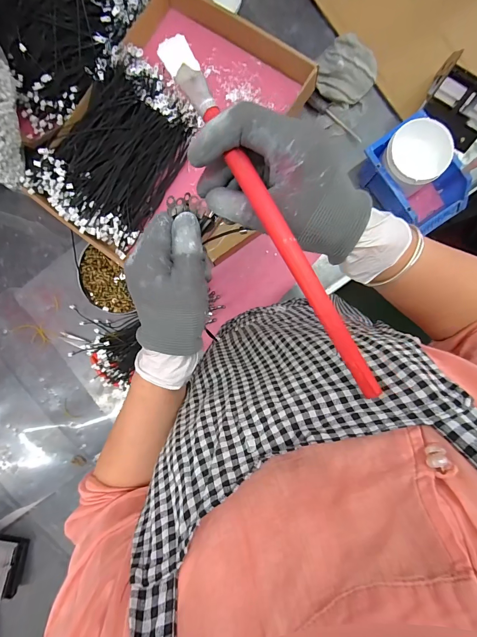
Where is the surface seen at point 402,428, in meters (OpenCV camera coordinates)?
(0.095, 0.063, 0.179)

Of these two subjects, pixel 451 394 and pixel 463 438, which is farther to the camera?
pixel 451 394

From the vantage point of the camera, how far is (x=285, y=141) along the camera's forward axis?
187mm

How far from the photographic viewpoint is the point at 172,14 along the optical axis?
0.529 meters

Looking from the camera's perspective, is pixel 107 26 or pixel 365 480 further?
pixel 107 26

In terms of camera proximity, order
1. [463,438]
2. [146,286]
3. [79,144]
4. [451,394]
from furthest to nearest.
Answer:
[79,144]
[146,286]
[451,394]
[463,438]

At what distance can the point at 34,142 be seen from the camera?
564 millimetres

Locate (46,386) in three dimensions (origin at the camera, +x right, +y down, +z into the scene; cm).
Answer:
(-38.4, 13.6, 61.8)

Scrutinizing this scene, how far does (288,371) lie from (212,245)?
1.134 ft

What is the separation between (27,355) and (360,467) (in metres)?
0.654

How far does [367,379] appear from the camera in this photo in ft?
0.651

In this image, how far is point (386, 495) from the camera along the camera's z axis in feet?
0.524

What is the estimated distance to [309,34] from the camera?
1.901 feet

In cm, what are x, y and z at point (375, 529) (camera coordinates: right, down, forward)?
(6.8, 10.6, 15.5)

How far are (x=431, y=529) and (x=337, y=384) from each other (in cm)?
9.6

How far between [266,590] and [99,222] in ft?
1.619

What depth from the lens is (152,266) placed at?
23.5 cm

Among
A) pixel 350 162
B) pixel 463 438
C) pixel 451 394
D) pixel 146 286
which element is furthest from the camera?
pixel 350 162

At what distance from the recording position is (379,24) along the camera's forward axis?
57.9cm

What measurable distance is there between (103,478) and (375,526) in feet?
0.862

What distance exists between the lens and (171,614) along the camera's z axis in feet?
0.528

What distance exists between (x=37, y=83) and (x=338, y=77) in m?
0.520

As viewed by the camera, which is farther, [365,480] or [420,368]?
[420,368]
